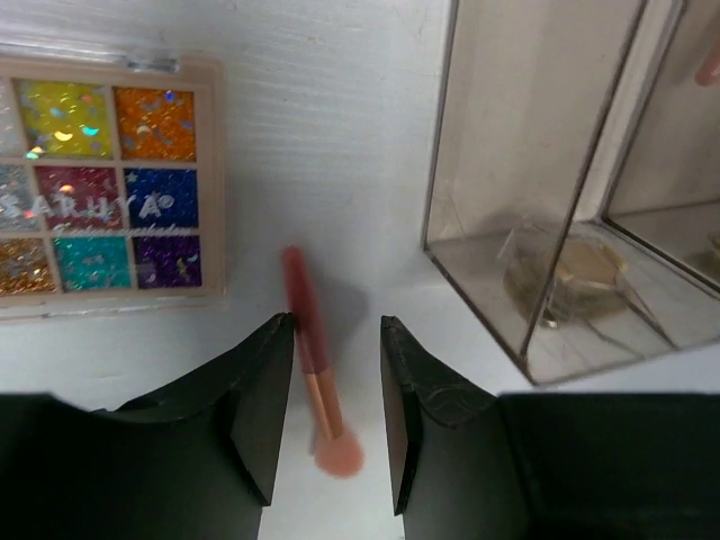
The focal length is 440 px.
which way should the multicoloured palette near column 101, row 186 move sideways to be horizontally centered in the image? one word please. Right.
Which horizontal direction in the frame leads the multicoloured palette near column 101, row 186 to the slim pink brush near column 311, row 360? Right.
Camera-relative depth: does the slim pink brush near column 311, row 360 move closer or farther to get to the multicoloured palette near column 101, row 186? Closer.
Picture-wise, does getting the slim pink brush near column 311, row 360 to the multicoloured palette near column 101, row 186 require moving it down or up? Up.
